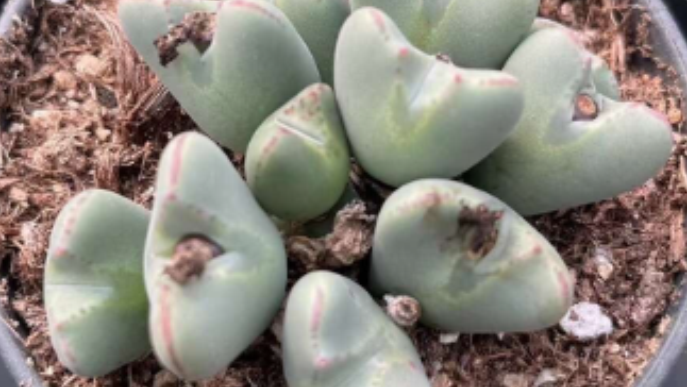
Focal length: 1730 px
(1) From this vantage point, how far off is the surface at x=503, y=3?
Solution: The depth is 16.6 centimeters.
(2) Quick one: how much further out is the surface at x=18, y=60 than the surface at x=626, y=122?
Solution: About 3.1 centimeters further away.
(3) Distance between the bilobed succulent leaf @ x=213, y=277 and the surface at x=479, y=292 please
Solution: I'd say 2.6 centimeters.
